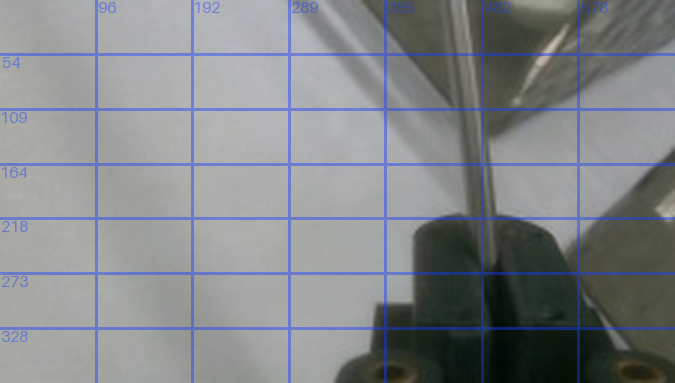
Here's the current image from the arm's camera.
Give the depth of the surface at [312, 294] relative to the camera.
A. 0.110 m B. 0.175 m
B

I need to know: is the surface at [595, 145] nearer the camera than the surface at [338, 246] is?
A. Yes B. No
B

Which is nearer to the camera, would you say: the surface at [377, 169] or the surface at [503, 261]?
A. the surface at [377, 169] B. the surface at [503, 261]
B

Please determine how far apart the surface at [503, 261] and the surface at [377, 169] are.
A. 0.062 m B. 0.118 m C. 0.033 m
B

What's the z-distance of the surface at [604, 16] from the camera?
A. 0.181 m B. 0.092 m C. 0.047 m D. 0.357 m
A

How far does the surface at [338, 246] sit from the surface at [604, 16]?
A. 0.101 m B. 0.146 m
A

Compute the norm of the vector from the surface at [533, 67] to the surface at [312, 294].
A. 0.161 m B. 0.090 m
B

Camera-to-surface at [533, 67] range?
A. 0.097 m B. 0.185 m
B

